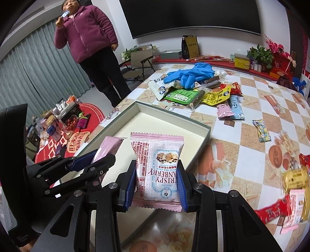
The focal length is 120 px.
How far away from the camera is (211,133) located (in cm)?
22.5

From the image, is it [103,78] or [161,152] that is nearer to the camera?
[161,152]

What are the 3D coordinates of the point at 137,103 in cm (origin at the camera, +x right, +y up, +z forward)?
(-5.0, 7.7, 30.6)

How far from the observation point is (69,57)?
5.693ft

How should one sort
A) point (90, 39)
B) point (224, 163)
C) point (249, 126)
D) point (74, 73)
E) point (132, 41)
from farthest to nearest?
point (74, 73) > point (132, 41) > point (90, 39) > point (249, 126) > point (224, 163)

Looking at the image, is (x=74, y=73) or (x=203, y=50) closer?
(x=203, y=50)

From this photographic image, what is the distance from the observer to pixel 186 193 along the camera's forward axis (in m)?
0.07

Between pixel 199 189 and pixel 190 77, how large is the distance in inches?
13.67

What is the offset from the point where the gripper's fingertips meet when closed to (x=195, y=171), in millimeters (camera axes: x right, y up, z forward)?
(64, -29, 56)

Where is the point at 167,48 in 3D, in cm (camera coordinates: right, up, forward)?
(16.4, 124.5, 145.4)

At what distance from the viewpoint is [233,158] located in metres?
0.18

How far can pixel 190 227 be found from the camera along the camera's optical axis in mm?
127

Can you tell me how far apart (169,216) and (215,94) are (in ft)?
1.03

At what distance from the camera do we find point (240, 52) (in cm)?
91.6

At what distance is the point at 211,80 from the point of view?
340 mm

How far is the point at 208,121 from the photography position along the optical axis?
246 millimetres

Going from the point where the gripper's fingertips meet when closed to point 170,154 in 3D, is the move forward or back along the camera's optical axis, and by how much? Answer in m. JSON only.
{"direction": "back", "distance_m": 0.019}

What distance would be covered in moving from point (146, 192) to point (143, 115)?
0.24 meters

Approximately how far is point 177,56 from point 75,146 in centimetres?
146.9

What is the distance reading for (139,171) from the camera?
0.10 meters

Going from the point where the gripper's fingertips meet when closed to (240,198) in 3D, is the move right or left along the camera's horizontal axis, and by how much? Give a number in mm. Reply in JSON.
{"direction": "right", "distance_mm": 55}

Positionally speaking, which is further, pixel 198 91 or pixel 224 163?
pixel 198 91

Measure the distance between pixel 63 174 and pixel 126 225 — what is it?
125mm

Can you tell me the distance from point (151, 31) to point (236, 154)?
1.83 meters

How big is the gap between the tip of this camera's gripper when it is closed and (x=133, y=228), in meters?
0.12

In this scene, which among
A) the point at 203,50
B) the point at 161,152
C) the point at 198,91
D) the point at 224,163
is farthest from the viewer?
the point at 203,50

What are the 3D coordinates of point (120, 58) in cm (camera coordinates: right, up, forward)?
(-70.1, 144.9, 192.9)
